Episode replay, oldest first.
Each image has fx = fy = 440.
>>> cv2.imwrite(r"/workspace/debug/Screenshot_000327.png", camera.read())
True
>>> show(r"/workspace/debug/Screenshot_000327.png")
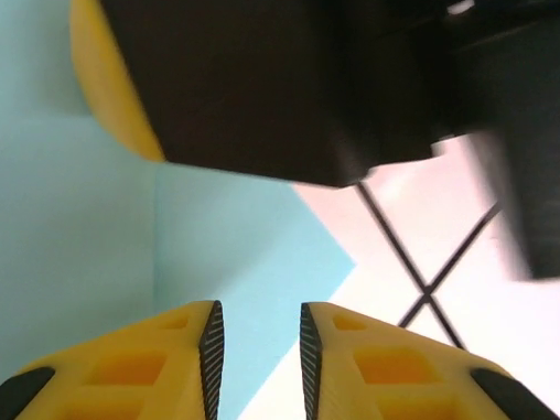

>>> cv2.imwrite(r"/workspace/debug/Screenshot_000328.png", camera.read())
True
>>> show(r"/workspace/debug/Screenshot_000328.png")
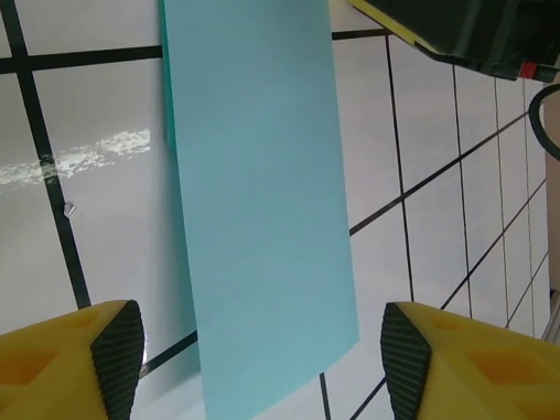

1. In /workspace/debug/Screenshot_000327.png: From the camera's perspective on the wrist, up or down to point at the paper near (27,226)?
Up.
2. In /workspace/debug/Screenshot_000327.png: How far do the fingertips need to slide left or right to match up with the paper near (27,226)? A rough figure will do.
5 cm to the left.
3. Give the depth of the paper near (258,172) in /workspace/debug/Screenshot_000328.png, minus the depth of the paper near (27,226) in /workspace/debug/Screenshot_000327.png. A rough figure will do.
7 cm.
